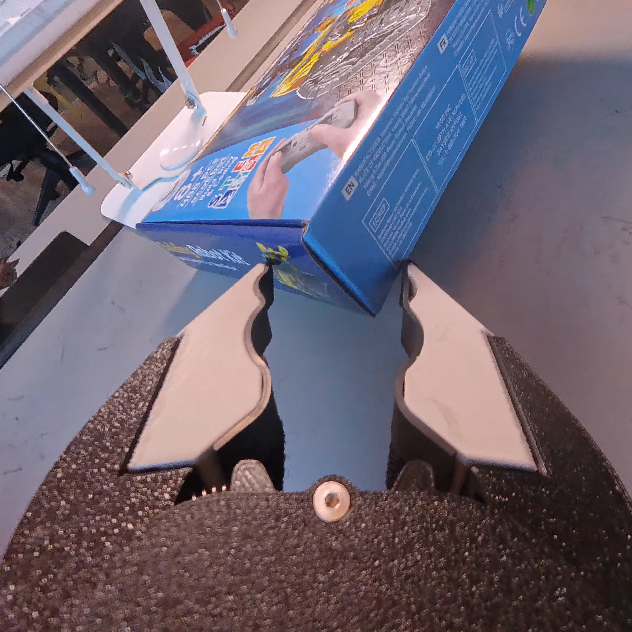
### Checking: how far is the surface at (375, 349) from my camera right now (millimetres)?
Approximately 210 mm.

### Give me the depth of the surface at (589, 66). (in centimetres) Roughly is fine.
23 cm or so.

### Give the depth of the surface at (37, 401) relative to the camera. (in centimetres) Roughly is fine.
It's 32 cm away.

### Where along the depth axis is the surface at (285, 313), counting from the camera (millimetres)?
251 mm, roughly.

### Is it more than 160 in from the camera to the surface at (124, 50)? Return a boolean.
False

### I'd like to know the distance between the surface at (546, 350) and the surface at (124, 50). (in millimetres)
Roughly 2386 mm.

